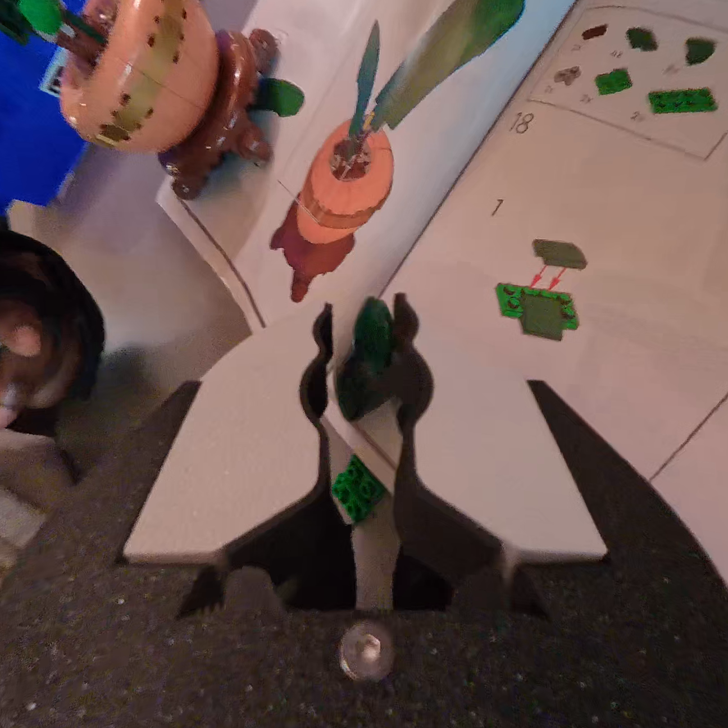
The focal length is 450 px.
### I'd like to know the distance between the open instruction booklet @ (649, 208) and the small bright green plate @ (356, 490). A rough figure will do.
5 in

### the depth at the open instruction booklet @ (649, 208)? A rough figure will do.
4 in

### I need to know: is pixel (191, 16) nearer the camera than pixel (637, 53) is? Answer yes or no.
No

### From this vantage point, how far off is the small bright green plate @ (356, 490)? A rough figure will do.
6 in

### Not the pixel distance, the real one: how far is pixel (549, 712) from pixel (431, 318)? A rough figure will do.
4 in

### Which is nearer to the camera, would you say: pixel (549, 712) or pixel (363, 432)?
Pixel (549, 712)

### Depth reading at pixel (431, 318)? A rough figure will do.
6 in

### Which of pixel (556, 496) and pixel (640, 333) is at the front, depth-wise?
Pixel (556, 496)

